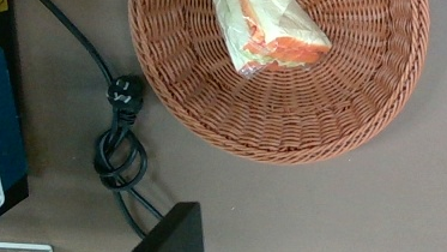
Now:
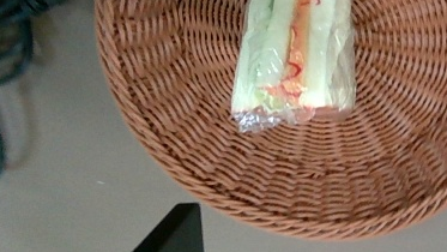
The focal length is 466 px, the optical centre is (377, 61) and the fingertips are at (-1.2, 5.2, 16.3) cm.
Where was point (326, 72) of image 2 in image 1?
[273, 20]
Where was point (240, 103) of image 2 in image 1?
[238, 65]
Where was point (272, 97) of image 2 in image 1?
[251, 51]
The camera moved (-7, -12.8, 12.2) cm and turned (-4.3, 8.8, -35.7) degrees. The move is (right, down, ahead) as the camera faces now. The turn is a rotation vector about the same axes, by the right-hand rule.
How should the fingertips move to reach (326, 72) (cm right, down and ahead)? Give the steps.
Same point in image 1: (273, 20)
Lens distortion: small
Without the rotation = (273, 20) rotated by (4.3, -8.8, 35.7) degrees = (255, -94)
Parallax in y = -94 − 72 = -166 px
Pixels from centre = -94 − 61 = -155 px
Depth = (focal length × move down − pixels from centre × move ahead) / parallax = (466 × (-12.8) − (-155) × 12.2) / (-166) = (-5964.8 − (-1891)) / (-166) = -4073.8 / (-166) = 24.5 cm
Right of the camera = (x − centre x) × depth / focal length = (326 − 377) × 24.5 / 466 = -2.7 cm
Down from the camera = (y − centre y) × depth / focal length = (72 − 61) × 24.5 / 466 = 0.6 cm
From the fingertips = (right, down, depth) − fingertips = (-2.7, 0.6, 24.5) − (-1.2, 5.2, 16.3) = (-1.5, -4.6, 8.2) cm
Between the fingers? no
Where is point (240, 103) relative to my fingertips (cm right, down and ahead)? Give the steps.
Same point in image 1: (238, 65)
Lens distortion: small
Without the rotation = (238, 65) rotated by (4.3, -8.8, 35.7) degrees = (196, -79)
Parallax in y = -79 − 103 = -182 px
Pixels from centre = -79 − 61 = -140 px
Depth = (focal length × move down − pixels from centre × move ahead) / parallax = (466 × (-12.8) − (-140) × 12.2) / (-182) = (-5964.8 − (-1708)) / (-182) = -4256.8 / (-182) = 23.4 cm
Right of the camera = (x − centre x) × depth / focal length = (240 − 377) × 23.4 / 466 = -6.9 cm
Down from the camera = (y − centre y) × depth / focal length = (103 − 61) × 23.4 / 466 = 2.1 cm
From the fingertips = (right, down, depth) − fingertips = (-6.9, 2.1, 23.4) − (-1.2, 5.2, 16.3) = (-5.7, -3.1, 7.1) cm
Between the fingers? no
